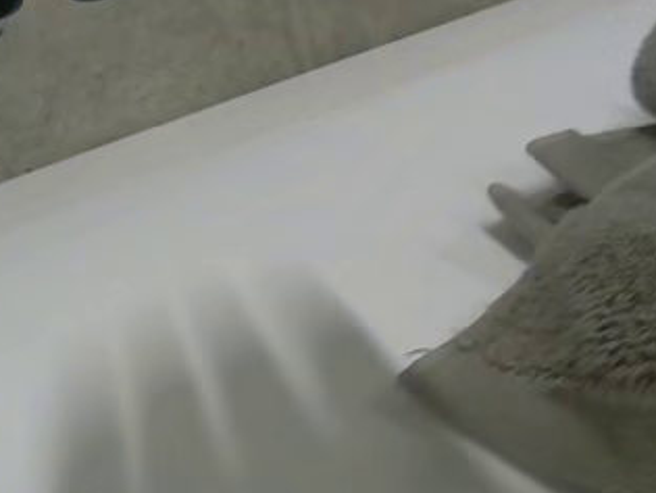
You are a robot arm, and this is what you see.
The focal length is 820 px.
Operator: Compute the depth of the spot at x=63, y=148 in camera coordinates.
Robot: It's roughly 0.612 m from the lens.
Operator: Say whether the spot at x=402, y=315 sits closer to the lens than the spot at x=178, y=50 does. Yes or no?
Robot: Yes
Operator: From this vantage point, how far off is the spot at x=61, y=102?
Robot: Roughly 0.603 m from the viewpoint.
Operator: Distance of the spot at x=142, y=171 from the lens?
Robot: 0.480 m, roughly.
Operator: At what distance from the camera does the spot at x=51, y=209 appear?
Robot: Looks like 0.459 m.
